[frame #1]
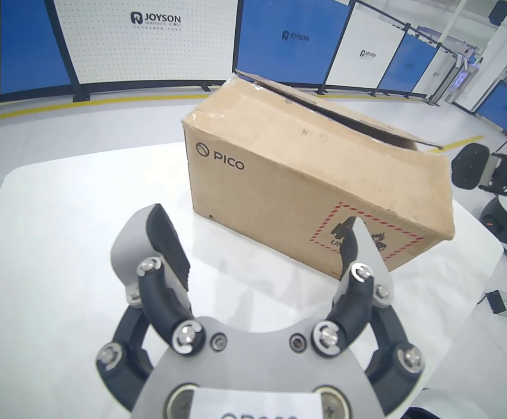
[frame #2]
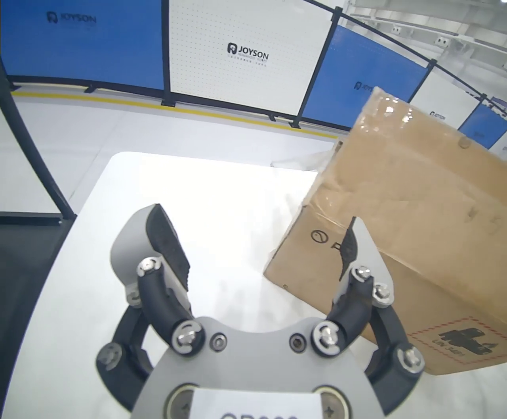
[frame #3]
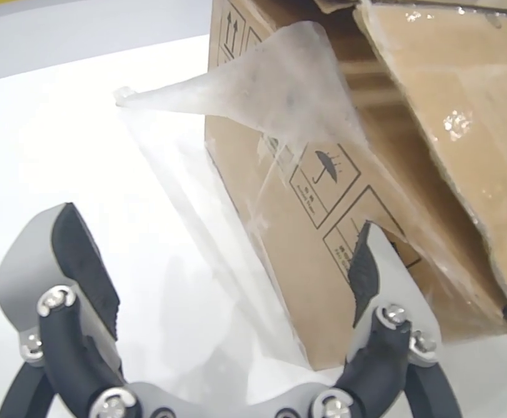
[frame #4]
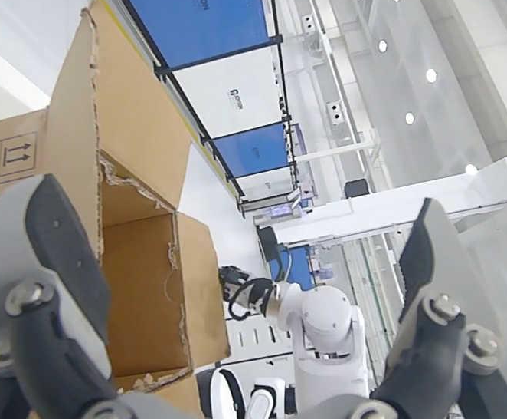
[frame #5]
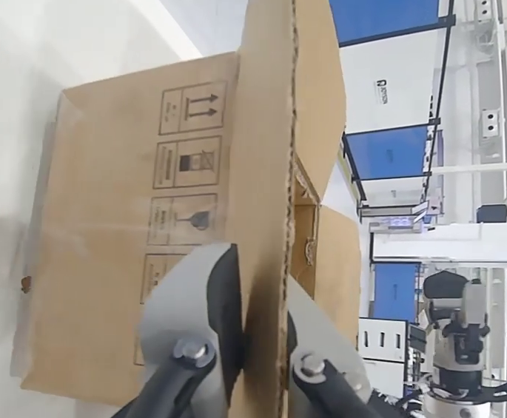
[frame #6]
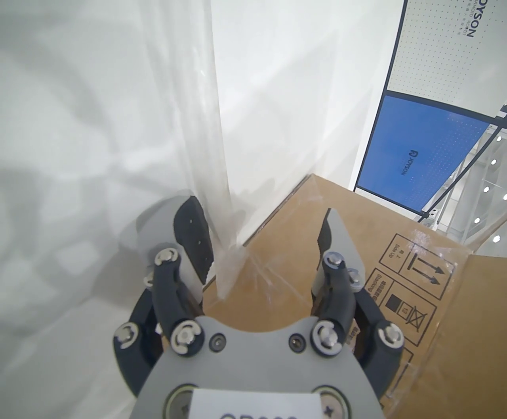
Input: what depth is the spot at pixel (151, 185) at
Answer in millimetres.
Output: about 92mm
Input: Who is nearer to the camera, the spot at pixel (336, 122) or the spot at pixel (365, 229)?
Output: the spot at pixel (365, 229)
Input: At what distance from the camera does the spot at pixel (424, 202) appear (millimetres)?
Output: about 2336mm
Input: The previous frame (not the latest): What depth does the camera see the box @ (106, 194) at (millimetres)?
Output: about 256mm
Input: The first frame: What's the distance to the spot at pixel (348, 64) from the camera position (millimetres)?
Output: about 2640mm
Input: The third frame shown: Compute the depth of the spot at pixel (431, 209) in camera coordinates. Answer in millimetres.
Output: about 112mm
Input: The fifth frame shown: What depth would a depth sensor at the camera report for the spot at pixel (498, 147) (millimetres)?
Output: about 6050mm
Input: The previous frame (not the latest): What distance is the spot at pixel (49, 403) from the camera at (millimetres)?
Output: about 276mm
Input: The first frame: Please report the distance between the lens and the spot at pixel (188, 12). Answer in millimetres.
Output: about 1483mm
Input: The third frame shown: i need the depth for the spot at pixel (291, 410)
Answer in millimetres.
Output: about 61mm
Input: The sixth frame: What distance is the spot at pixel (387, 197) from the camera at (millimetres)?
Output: about 2710mm
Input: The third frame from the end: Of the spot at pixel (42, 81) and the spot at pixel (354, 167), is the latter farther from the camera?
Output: yes
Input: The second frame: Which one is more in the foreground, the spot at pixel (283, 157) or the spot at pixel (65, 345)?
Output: the spot at pixel (65, 345)
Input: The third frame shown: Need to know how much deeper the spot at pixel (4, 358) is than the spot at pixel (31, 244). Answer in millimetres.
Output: about 102mm
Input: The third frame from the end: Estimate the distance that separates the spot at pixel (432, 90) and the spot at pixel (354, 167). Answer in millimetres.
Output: about 2049mm
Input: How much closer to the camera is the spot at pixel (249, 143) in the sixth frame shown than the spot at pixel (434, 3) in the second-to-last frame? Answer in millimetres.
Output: 2461mm
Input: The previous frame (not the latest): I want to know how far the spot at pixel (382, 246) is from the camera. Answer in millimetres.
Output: about 6677mm
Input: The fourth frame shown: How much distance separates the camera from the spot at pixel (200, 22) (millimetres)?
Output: about 2714mm
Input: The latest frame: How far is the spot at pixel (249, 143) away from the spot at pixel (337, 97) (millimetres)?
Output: about 123mm
